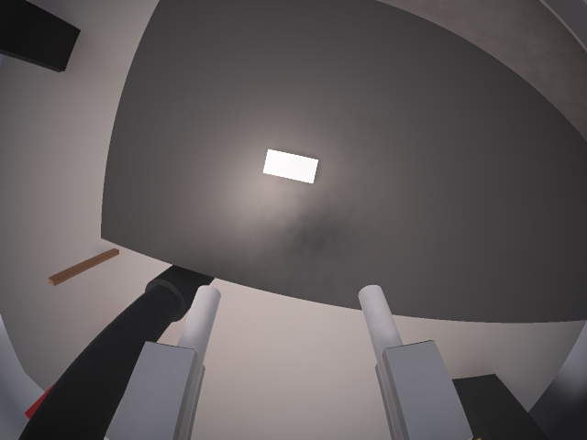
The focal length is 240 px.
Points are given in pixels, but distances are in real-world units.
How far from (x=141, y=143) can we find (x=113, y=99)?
141.3 centimetres

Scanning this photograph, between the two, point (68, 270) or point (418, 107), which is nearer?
point (418, 107)

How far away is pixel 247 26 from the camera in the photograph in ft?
1.043

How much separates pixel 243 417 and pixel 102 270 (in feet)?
5.418

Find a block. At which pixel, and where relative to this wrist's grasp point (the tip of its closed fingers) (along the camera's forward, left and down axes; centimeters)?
[290, 166], offset (19.9, 0.2, -10.7)

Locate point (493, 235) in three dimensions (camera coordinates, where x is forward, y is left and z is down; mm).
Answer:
(365, -392, 30)

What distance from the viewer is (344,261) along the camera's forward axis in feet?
1.250

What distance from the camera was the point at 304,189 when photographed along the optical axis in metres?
0.363

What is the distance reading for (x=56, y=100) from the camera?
45.98 inches

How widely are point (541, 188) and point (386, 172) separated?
41.3 cm

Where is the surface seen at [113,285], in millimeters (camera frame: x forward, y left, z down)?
(1402, 1314, 478)

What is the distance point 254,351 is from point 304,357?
0.328 metres

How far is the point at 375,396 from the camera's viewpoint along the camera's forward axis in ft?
4.923

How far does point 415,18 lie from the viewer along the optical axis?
0.302 m

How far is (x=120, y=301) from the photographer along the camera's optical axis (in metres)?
1.421

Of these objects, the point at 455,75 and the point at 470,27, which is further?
the point at 470,27

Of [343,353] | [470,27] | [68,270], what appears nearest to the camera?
[470,27]

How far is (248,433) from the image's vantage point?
1633 millimetres
